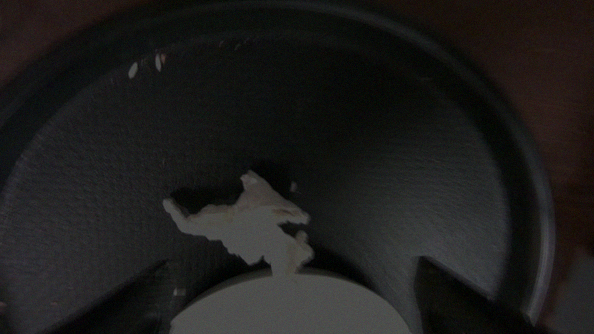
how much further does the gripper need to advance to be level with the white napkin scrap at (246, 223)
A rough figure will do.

0.06 meters

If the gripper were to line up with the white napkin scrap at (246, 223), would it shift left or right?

left

